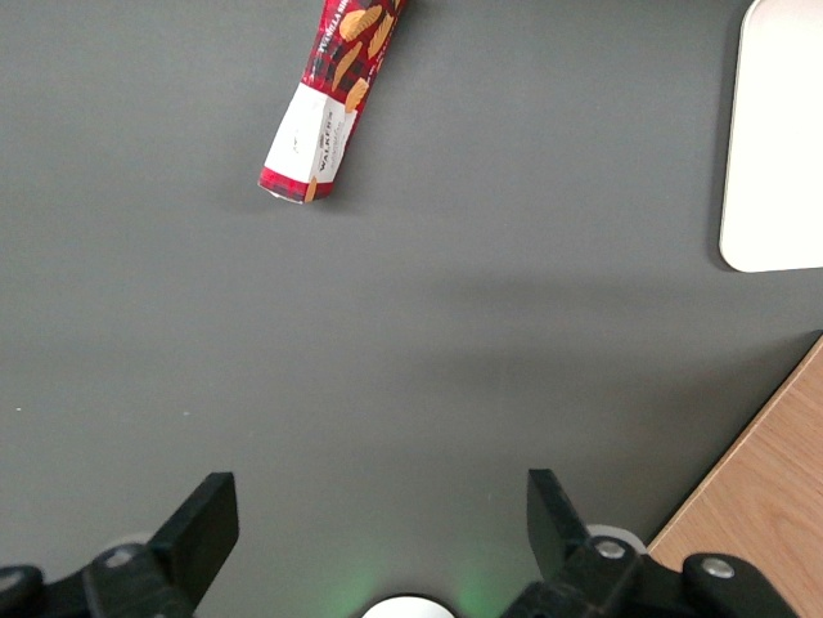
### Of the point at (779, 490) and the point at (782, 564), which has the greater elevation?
point at (782, 564)

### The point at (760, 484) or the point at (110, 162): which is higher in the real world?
point at (760, 484)

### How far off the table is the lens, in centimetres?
53

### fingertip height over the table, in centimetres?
39

